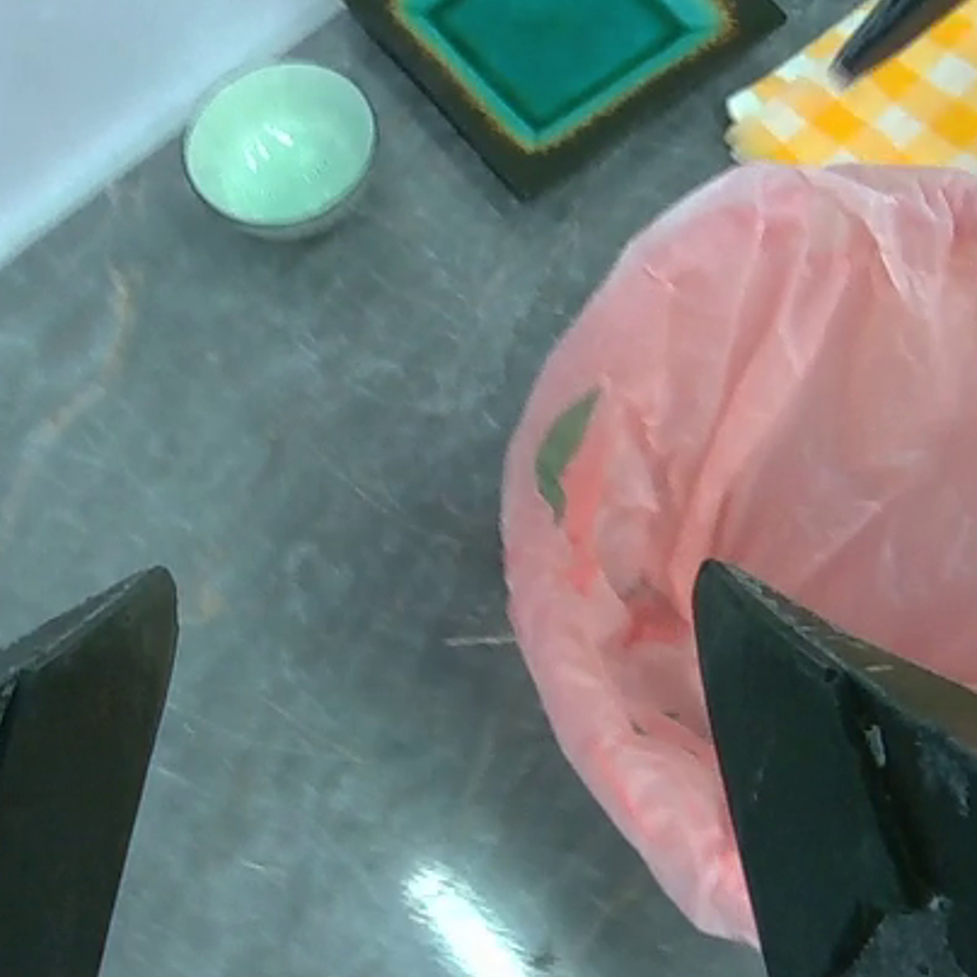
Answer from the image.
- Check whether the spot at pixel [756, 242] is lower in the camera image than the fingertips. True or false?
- false
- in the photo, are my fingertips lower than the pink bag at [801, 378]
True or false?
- true
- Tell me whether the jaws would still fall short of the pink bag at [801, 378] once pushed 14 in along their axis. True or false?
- false
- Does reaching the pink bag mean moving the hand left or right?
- right
